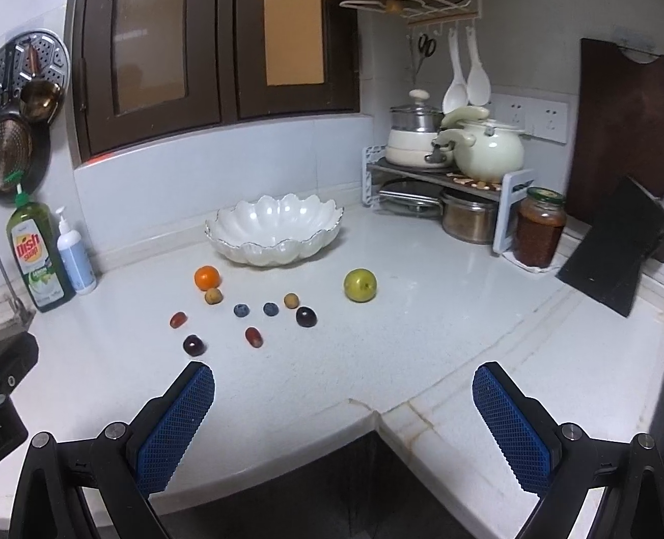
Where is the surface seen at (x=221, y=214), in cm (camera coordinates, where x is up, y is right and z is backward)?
(12.3, -24.6, -66.0)

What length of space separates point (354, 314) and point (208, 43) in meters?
0.694

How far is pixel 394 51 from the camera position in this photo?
2.366 feet

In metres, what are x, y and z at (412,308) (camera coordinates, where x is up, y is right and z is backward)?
(-0.057, 0.117, -0.448)

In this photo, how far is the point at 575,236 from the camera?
0.523m

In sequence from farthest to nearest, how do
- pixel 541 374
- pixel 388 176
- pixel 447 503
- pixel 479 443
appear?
pixel 388 176 → pixel 541 374 → pixel 479 443 → pixel 447 503

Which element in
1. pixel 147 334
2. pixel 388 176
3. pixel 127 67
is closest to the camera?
pixel 147 334

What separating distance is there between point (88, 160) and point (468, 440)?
33.76 inches

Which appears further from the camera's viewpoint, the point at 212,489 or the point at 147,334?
the point at 147,334

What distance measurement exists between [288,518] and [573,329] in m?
0.512

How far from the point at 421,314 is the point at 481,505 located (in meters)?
0.280

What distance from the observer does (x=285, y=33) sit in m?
0.644

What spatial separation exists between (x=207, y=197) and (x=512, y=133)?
681 millimetres

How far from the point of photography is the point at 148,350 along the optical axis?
1.251 feet

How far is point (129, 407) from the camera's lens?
293 millimetres

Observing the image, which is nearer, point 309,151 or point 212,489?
point 212,489

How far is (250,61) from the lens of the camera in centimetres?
63.2

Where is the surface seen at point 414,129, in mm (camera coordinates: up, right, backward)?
(320, 186, -646)

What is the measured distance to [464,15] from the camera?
476 mm

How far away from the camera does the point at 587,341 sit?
1.110ft

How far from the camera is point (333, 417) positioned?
0.295 metres

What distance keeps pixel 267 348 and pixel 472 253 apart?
17.16 inches

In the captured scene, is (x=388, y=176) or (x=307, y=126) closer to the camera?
(x=307, y=126)
